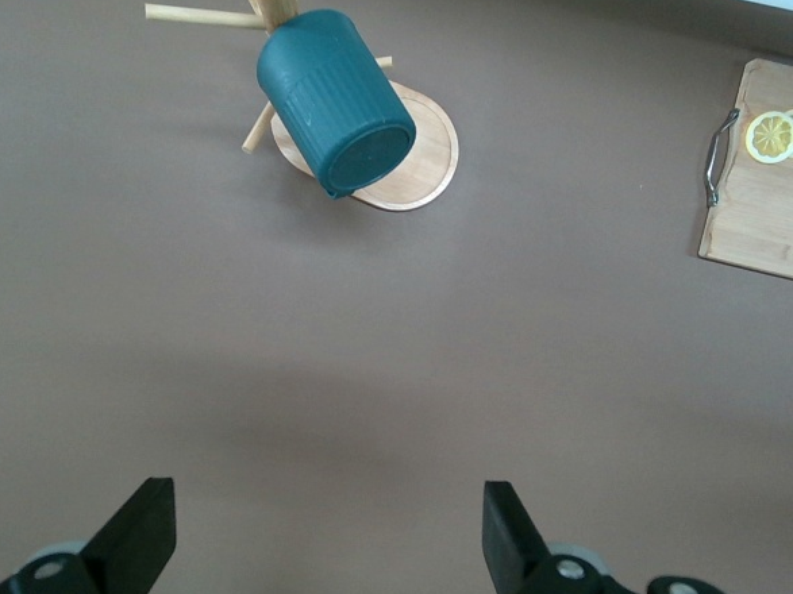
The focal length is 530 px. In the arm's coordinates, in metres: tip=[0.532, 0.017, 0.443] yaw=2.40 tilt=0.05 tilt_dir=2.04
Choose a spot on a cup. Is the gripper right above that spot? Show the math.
Cup: pixel (334, 105)
Going straight down, the gripper lands at: (337, 305)
Error right in the image ≈ 0.003 m
Error up in the image ≈ 0.161 m
Image right, in the arm's axes = (cos(yaw), sin(yaw)) = (cos(2.40), sin(2.40)) = (-0.737, 0.675)
Image up, in the arm's axes = (-sin(yaw), cos(yaw)) = (-0.675, -0.737)
Move = error right × image right + error up × image up = 0.003 × (-0.737, 0.675) + 0.161 × (-0.675, -0.737) = (-0.111, -0.117) m
New position = tip + move = (0.532, 0.017) + (-0.111, -0.117) = (0.421, -0.100) m
Length of the move = √((-0.111)² + (-0.117)²) = 0.161 m
Lined up (within 0.02 m)? 0.161 ≥ 0.02, so no
